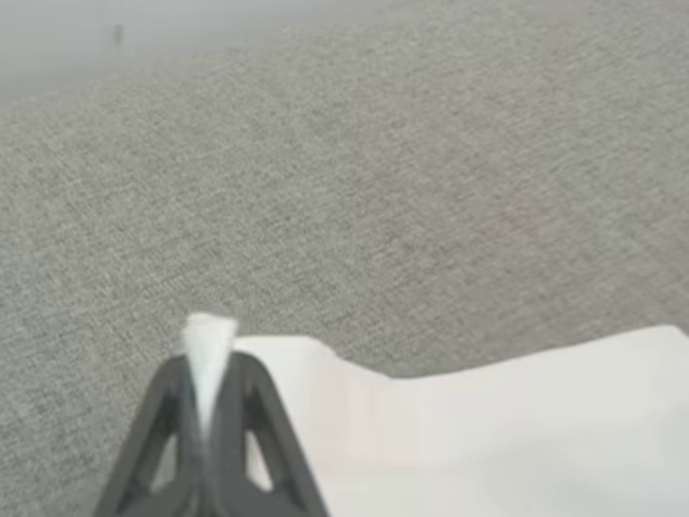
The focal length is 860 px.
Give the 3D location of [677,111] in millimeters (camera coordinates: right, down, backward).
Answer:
(109, -48, -310)

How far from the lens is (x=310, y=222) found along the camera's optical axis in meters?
0.231

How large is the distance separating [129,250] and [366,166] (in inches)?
3.14

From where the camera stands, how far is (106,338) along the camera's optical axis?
185 mm

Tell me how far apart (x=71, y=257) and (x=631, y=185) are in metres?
0.169

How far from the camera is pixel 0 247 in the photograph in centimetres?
19.5

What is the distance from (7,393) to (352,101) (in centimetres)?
14.8

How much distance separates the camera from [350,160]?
255mm

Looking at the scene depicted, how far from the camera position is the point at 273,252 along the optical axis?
8.65 inches

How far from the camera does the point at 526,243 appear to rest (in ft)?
0.797

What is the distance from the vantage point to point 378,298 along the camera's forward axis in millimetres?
215

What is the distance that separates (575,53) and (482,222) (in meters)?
0.095

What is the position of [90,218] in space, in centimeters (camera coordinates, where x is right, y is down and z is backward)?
(-6.4, -1.0, -21.1)

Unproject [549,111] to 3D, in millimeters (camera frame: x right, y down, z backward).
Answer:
(64, -46, -295)

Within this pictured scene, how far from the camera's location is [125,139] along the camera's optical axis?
0.753ft

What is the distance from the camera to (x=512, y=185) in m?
0.261

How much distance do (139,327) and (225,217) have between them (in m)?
0.046
